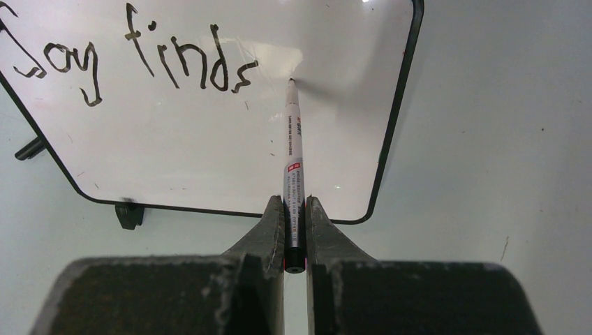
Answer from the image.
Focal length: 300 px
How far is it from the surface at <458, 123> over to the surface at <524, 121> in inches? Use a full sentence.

Measured in 3D, the distance from the surface at <458, 123> to the surface at <524, 121> is 2.7in.

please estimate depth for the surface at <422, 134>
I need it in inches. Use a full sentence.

From the viewpoint of this photo, the surface at <422, 134> is 12.5in away.

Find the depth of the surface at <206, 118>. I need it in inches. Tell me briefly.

The depth of the surface at <206, 118> is 9.3in.

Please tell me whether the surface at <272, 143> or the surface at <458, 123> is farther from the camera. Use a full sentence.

Measured from the camera, the farther of the surface at <272, 143> and the surface at <458, 123> is the surface at <458, 123>.

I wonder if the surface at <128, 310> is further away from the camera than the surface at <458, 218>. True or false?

False

